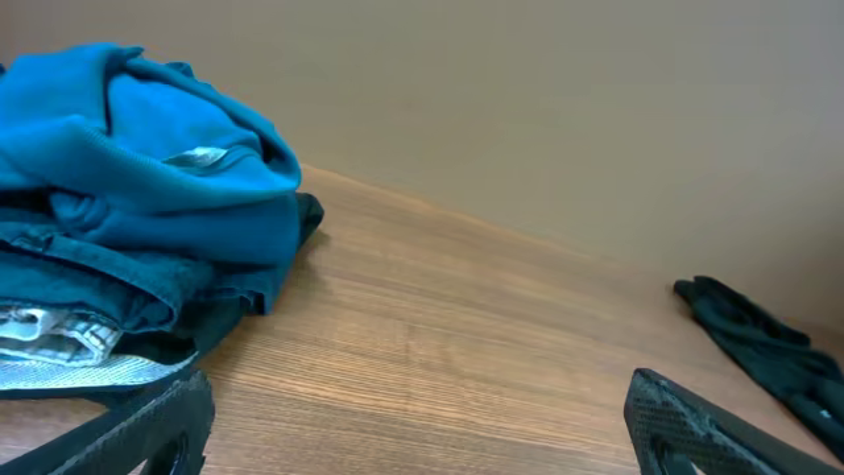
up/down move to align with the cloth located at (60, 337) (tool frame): Down by 67 millimetres
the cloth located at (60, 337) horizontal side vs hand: Left
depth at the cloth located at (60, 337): 215 millimetres
